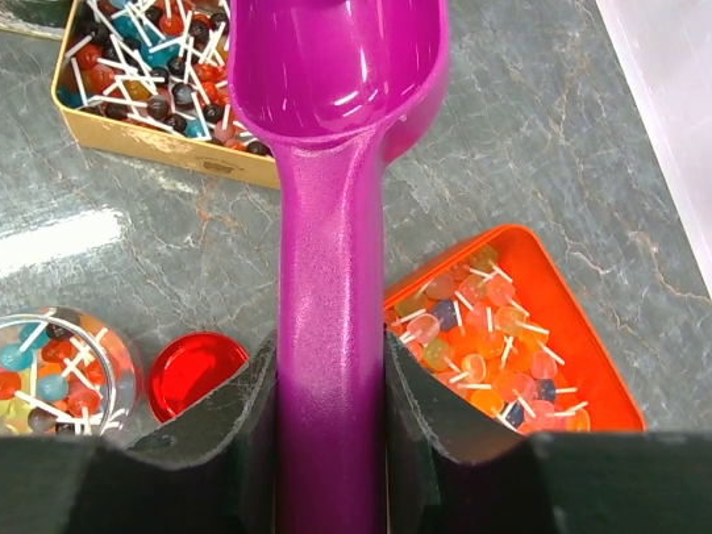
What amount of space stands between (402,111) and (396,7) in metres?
0.050

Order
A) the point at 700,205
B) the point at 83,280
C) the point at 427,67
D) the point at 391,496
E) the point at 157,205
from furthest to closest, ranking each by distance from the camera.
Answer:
the point at 700,205, the point at 157,205, the point at 83,280, the point at 427,67, the point at 391,496

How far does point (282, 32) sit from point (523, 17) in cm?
37.6

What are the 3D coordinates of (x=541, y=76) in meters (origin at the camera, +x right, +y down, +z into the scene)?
(0.161, -0.165, 0.450)

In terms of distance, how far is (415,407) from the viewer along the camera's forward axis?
9.2cm

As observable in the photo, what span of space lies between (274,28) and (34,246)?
0.234 metres

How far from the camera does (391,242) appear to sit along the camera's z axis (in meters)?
0.379

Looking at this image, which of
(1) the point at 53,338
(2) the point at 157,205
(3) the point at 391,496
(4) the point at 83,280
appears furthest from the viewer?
(2) the point at 157,205

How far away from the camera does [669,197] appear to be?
1.567 ft

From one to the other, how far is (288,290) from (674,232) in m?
0.476

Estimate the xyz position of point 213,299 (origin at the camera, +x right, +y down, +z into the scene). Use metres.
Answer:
(-0.092, 0.021, 0.331)

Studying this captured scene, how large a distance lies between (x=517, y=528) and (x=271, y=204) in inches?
12.88

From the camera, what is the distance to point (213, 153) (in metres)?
0.306

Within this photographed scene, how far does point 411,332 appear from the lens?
14.27 inches

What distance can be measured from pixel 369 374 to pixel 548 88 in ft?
1.380

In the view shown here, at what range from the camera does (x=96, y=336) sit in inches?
10.52

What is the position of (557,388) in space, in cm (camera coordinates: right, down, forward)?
(15.4, 9.3, 39.5)

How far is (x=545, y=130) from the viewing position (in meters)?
0.443

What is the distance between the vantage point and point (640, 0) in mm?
467

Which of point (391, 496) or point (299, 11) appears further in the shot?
point (299, 11)

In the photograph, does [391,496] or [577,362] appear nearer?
[391,496]

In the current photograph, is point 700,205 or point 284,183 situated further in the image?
point 700,205

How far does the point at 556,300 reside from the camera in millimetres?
368
